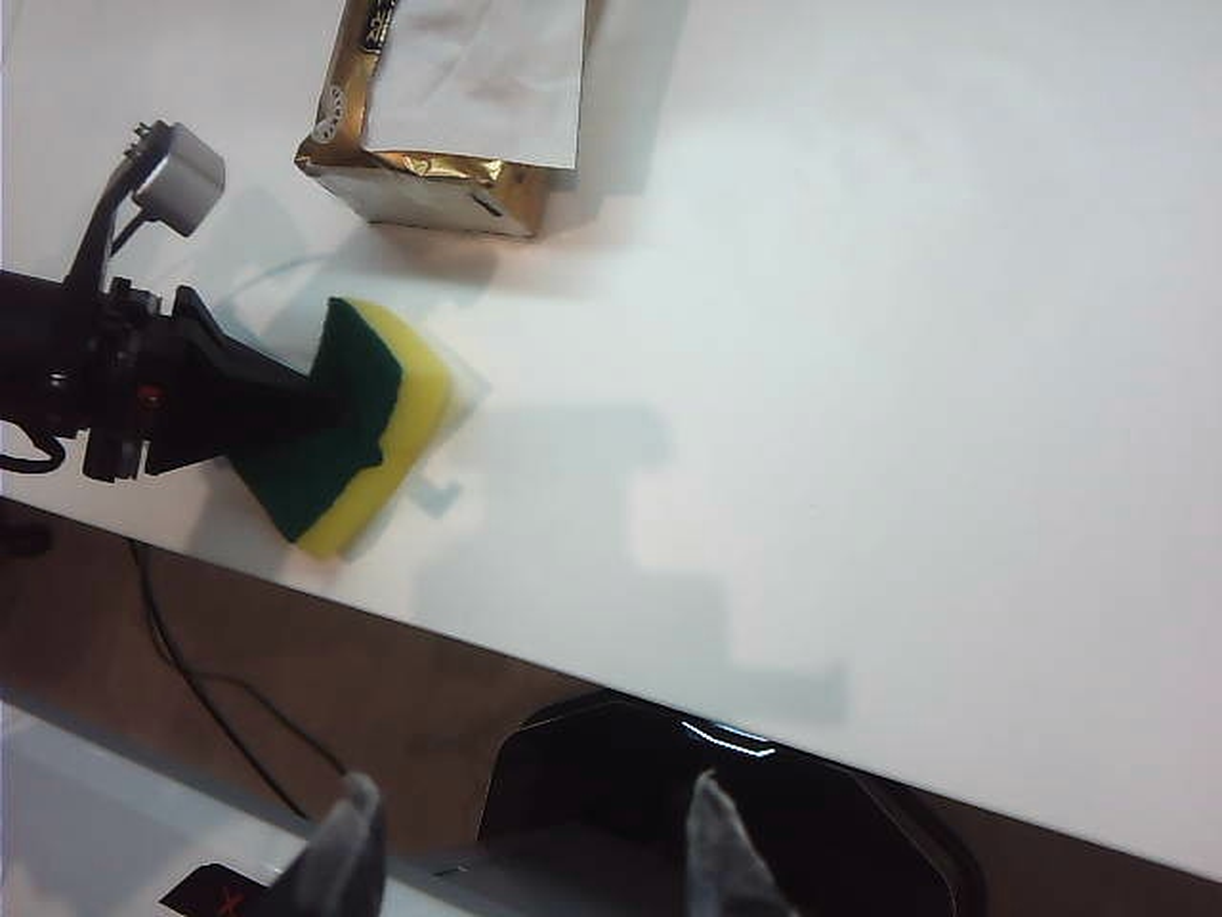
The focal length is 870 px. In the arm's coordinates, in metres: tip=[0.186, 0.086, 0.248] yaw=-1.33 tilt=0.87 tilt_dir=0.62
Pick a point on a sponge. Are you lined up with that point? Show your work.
Sponge: pixel (365, 440)
Where the gripper would land, going straight down: (863, 714)
Error right in the picture: about -0.200 m
Error up in the picture: about 0.107 m
Picture right, in the arm's axes = (cos(yaw), sin(yaw)) = (cos(-1.33), sin(-1.33)) = (0.238, -0.971)
Picture up, in the arm's axes = (-sin(yaw), cos(yaw)) = (0.971, 0.238)
Move = error right * picture right + error up * picture up = -0.200 * (0.238, -0.971) + 0.107 * (0.971, 0.238) = (0.056, 0.220) m
New position = tip + move = (0.186, 0.086) + (0.056, 0.220) = (0.242, 0.306) m
Length of the move = sqrt(0.056^2 + 0.220^2) = 0.227 m
Lined up (within 0.02 m)? 0.227 >= 0.02, so no
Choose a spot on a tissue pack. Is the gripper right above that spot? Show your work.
Tissue pack: pixel (449, 115)
Where the gripper would land, going straight down: (863, 714)
Error right in the picture: about -0.140 m
Error up in the picture: about 0.226 m
Picture right, in the arm's axes = (cos(yaw), sin(yaw)) = (cos(-1.33), sin(-1.33)) = (0.238, -0.971)
Picture up, in the arm's axes = (-sin(yaw), cos(yaw)) = (0.971, 0.238)
Move = error right * picture right + error up * picture up = -0.140 * (0.238, -0.971) + 0.226 * (0.971, 0.238) = (0.186, 0.190) m
New position = tip + move = (0.186, 0.086) + (0.186, 0.190) = (0.372, 0.276) m
Length of the move = sqrt(0.186^2 + 0.190^2) = 0.266 m
Lined up (within 0.02 m)? 0.266 >= 0.02, so no
